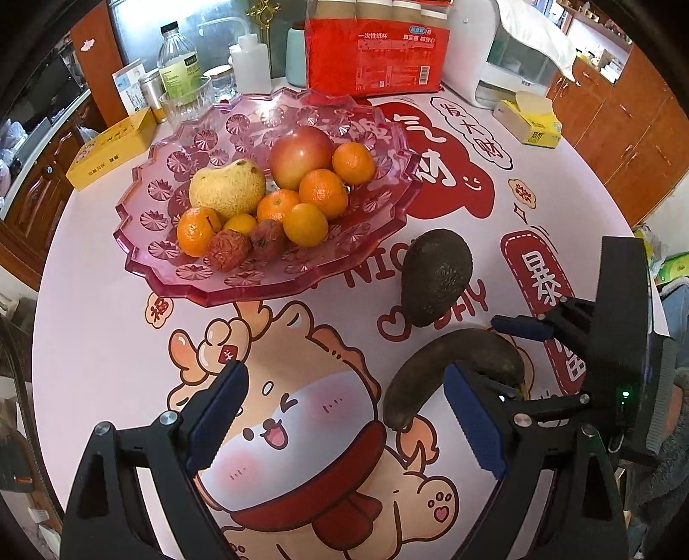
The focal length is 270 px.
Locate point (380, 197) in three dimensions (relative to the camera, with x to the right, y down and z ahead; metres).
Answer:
(0.030, -0.077, 0.204)

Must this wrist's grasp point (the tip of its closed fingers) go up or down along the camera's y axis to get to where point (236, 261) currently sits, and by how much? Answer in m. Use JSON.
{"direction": "up", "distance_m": 0.056}

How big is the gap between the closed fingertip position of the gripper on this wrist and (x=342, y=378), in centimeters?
7.0

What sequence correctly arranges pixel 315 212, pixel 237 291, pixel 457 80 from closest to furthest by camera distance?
pixel 237 291
pixel 315 212
pixel 457 80

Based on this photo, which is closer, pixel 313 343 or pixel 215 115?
pixel 313 343

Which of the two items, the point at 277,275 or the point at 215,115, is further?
the point at 215,115

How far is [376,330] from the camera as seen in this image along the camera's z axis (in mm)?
210

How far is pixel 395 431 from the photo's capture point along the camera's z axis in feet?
0.587

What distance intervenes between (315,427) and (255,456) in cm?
5.3

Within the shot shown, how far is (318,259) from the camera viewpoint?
170 millimetres

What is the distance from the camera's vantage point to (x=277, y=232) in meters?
0.189

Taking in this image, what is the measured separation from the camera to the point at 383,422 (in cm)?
17.0

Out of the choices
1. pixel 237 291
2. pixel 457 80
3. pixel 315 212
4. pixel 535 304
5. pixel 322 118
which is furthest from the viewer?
pixel 457 80

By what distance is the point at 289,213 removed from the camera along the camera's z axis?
189 mm

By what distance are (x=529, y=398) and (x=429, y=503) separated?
13.2cm

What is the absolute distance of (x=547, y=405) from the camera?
72 mm

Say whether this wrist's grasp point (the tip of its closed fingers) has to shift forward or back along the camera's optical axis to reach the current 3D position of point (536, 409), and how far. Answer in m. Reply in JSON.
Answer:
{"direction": "back", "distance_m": 0.059}

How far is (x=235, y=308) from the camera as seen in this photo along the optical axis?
0.210m

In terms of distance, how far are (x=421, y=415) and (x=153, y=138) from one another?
21.79 inches

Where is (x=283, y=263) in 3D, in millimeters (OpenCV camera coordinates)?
(-41, -20, 180)

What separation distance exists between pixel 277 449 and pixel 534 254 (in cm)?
33.4

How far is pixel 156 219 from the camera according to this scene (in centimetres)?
19.4

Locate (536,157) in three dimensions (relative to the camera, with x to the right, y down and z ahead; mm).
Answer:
(365, -252, 350)

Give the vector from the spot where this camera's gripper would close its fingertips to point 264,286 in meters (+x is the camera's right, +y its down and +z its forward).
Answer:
(-0.044, -0.038, 0.013)

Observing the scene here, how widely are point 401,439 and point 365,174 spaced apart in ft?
0.713

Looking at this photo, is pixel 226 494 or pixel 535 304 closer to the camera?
pixel 226 494

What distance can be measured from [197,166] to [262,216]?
0.129 metres
